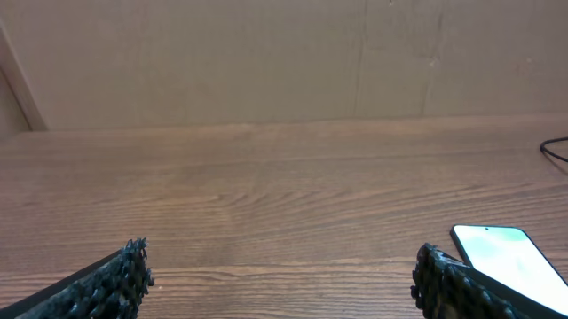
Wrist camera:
Prompt: How far from the tips of my gripper is the phone located at (510,260) in meters? A rough figure will do. Answer in JSON.
Response: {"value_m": 0.30}

